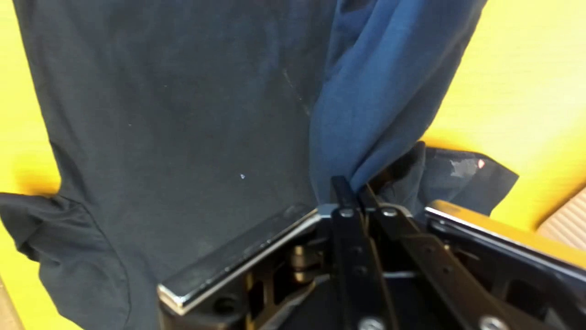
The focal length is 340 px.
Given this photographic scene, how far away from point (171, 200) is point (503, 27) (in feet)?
0.990

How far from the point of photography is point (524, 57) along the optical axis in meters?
0.257

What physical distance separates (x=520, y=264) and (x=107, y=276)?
0.354 m

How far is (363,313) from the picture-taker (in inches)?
2.83

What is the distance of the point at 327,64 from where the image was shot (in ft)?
0.787

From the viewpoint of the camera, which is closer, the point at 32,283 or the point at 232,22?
the point at 232,22

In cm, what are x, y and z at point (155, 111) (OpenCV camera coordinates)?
(-11.2, -4.5, 27.1)

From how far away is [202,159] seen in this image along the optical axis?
287 millimetres

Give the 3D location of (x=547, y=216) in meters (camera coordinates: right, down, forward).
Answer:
(0.235, 0.046, 0.312)

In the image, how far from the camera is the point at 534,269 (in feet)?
0.318

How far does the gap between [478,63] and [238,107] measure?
7.49 inches

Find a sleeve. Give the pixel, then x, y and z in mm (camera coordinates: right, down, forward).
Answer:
[463, 176], at (144, 9, 287)

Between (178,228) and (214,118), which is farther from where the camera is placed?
(178,228)

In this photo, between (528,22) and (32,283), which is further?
(32,283)

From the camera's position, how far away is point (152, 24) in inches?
9.67

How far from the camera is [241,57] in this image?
0.253 metres

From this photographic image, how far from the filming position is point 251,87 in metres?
0.261

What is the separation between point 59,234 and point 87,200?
0.148 feet
